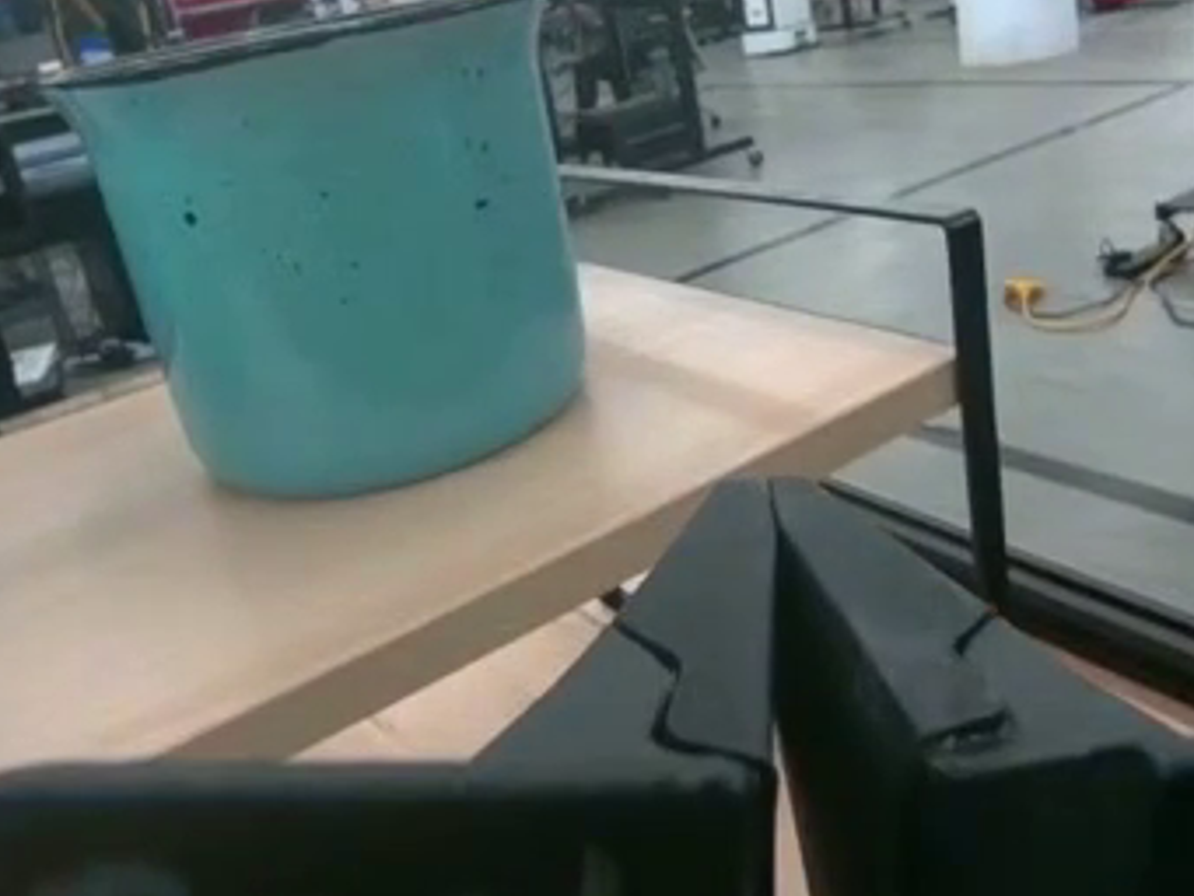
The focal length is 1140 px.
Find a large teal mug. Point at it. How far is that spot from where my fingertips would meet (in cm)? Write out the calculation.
Where the fingertips would meet: at (754, 520), depth: about 10.9 cm
Large teal mug: at (327, 148), depth: about 21.7 cm
Forward = object depth - fingertip depth = 21.7 - 10.9 = 10.8 cm
Right of the fingertips: about -7.1 cm
Down from the fingertips: about -5.2 cm
Distance = sqrt(forward^2 + right^2 + down^2) = sqrt(10.8^2 + (-7.1)^2 + (-5.2)^2) = 13.9 cm
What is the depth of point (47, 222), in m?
1.048
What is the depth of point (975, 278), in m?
0.255
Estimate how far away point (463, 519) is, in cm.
22.5
